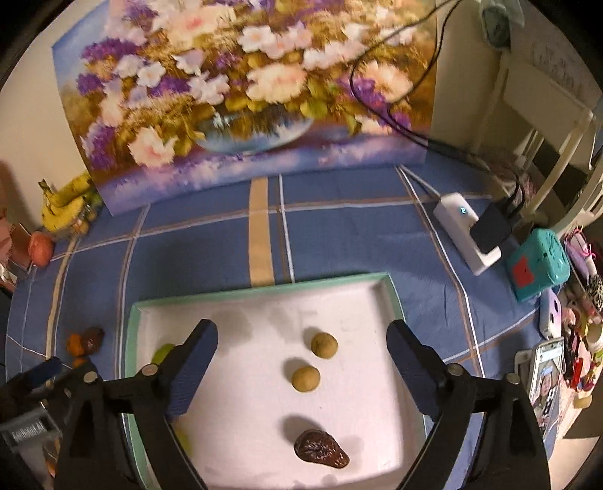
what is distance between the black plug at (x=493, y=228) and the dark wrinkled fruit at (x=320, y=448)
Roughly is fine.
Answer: Roughly 12 inches.
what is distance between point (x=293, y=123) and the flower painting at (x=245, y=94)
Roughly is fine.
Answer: Roughly 3 inches.
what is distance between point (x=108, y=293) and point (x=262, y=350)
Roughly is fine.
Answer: Roughly 10 inches.
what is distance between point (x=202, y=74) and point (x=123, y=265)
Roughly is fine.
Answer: Roughly 12 inches.
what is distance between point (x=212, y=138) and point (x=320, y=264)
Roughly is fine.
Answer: Roughly 9 inches.
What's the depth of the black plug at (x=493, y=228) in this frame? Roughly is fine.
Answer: Depth: 8 inches.
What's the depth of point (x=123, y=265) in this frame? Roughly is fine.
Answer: Somewhere near 11 inches.
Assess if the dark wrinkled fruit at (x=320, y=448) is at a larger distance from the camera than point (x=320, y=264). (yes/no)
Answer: No.
